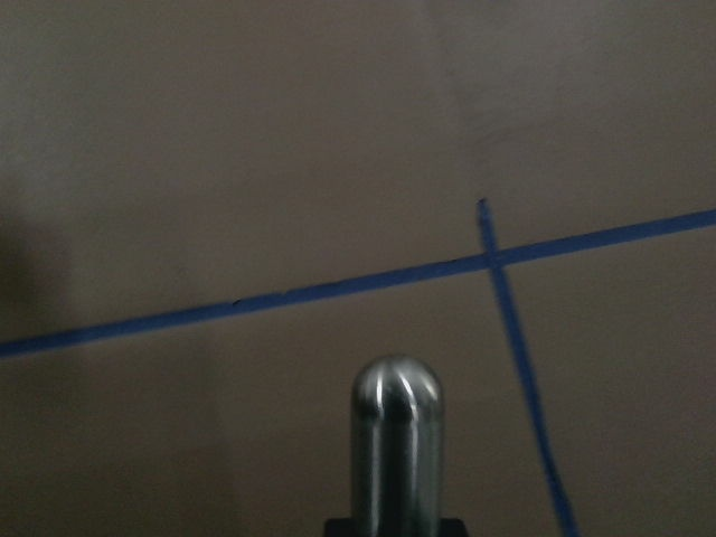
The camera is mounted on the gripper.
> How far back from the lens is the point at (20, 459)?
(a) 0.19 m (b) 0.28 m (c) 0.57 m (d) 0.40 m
b
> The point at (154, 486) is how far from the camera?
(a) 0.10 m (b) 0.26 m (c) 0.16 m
b
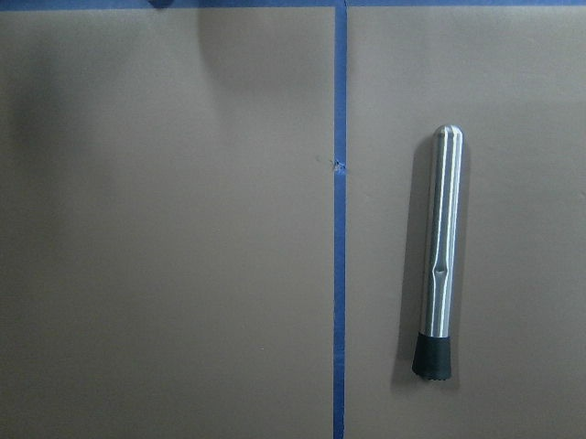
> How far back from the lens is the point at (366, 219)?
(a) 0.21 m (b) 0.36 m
b
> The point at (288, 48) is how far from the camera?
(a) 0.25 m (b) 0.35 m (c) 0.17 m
b
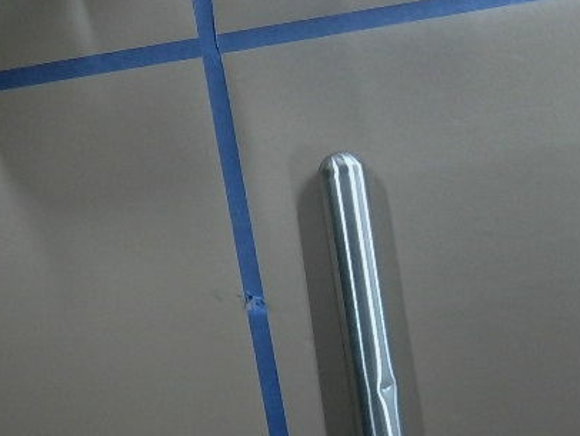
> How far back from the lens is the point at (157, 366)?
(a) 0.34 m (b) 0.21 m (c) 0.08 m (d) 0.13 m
a
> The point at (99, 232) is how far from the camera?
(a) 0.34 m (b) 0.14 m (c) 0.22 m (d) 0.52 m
a
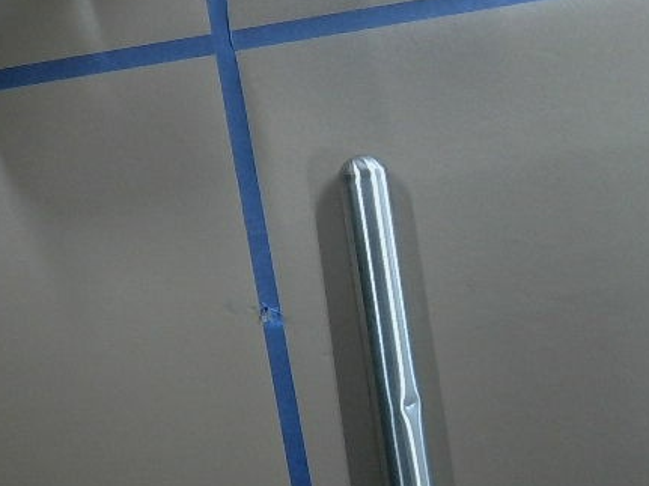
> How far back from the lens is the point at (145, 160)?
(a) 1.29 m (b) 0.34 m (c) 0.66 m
b
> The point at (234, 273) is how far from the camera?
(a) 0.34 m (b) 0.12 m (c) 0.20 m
a
